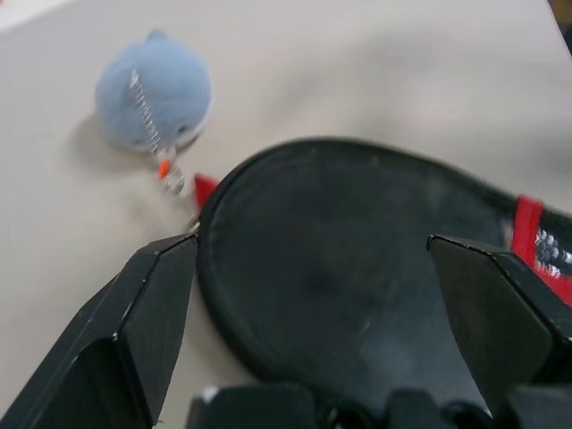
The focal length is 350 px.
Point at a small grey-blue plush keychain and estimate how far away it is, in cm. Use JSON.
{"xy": [155, 93], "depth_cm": 21.2}
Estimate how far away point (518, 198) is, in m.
0.222
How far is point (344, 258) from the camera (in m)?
0.188
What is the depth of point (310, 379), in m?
0.142
